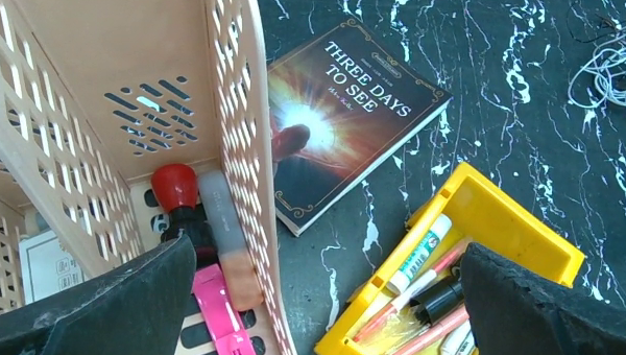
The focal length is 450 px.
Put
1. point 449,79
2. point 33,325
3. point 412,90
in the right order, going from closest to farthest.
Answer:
point 33,325 → point 412,90 → point 449,79

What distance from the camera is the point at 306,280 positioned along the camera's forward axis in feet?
1.230

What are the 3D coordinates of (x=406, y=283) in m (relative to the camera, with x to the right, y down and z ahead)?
(0.077, 0.088, 0.367)

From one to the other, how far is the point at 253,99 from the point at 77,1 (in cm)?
10.0

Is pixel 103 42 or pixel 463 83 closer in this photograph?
pixel 103 42

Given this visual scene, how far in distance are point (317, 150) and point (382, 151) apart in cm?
5.9

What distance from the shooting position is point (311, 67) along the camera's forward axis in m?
0.450

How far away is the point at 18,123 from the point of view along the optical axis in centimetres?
17.0

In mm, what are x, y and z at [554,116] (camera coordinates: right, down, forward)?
(264, -67, 483)

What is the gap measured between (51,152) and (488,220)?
313 millimetres

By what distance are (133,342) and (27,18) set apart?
164 millimetres

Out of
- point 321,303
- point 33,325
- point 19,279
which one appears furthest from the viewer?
point 321,303

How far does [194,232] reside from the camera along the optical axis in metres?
0.339

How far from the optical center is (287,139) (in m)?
0.412

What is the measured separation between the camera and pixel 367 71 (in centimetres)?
45.7

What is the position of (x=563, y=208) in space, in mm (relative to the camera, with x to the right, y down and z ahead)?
(251, 31, 438)

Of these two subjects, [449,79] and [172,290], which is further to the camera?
[449,79]

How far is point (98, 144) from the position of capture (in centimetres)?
29.3

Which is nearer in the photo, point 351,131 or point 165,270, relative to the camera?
point 165,270

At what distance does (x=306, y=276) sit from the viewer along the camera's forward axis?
0.376m

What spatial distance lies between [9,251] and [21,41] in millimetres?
187

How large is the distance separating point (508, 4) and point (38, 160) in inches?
21.38

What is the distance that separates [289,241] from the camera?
38.6 centimetres
